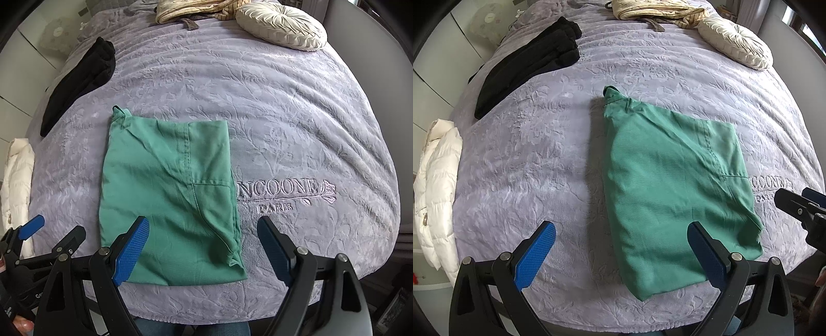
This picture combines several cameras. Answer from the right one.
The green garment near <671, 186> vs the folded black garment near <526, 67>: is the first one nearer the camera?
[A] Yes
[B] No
[A] Yes
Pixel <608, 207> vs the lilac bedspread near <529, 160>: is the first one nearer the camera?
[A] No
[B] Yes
[B] Yes
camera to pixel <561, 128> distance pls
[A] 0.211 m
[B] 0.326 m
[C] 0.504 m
[B] 0.326 m
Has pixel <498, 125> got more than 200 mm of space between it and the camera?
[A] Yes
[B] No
[A] Yes
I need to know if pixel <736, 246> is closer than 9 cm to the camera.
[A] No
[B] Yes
[A] No
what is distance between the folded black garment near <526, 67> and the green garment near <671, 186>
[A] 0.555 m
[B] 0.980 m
[A] 0.555 m
